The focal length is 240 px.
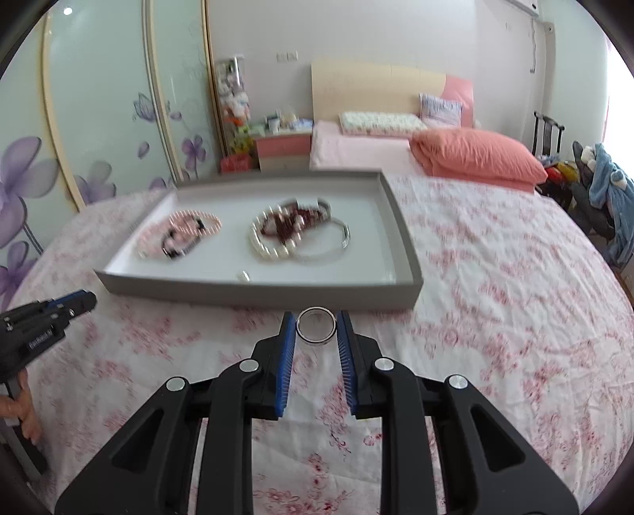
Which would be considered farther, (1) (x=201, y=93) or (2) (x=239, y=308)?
(1) (x=201, y=93)

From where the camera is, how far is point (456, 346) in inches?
6.18

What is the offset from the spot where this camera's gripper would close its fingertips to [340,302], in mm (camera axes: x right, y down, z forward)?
(16, -4, 47)

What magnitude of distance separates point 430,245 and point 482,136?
1152 mm

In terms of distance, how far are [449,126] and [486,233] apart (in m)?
1.909

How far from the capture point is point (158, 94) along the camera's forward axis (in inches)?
39.50

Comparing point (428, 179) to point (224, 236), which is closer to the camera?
point (224, 236)

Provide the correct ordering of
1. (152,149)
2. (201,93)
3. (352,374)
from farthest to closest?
(201,93) → (152,149) → (352,374)

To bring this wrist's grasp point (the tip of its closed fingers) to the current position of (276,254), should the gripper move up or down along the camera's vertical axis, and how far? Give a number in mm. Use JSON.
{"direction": "up", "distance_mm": 39}

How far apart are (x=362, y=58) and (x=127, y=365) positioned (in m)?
2.319

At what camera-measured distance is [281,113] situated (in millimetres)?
1901

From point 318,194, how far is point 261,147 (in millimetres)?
1729

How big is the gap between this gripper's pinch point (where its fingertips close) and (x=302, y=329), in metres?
0.009

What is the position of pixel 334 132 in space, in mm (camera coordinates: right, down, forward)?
(132, -930, 1649)

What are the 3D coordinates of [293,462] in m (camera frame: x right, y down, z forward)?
(-0.013, 0.121, 0.107)

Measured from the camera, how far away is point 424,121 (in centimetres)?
162.8

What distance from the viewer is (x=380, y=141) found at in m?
1.471

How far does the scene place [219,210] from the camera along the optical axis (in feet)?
1.028

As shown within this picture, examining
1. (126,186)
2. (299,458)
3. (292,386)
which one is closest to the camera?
(299,458)

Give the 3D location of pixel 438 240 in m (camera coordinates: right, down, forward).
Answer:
(0.137, -0.019, 0.250)

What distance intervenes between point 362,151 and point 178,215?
4.166ft

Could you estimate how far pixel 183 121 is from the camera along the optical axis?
135.9cm

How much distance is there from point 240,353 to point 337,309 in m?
0.081

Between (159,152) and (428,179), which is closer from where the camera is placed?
(428,179)

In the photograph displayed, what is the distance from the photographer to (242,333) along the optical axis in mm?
178

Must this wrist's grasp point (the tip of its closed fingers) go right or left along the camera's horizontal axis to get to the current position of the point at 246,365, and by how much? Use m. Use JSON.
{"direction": "left", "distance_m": 0.024}

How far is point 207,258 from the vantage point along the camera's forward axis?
0.799 feet
